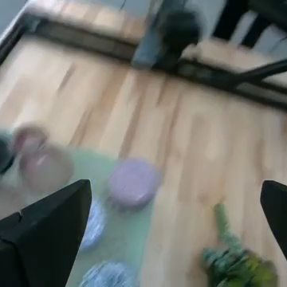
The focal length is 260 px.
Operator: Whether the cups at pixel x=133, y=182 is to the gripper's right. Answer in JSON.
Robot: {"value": false}
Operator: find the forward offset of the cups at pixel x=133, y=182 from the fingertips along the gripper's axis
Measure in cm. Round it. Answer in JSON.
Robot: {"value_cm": 18}
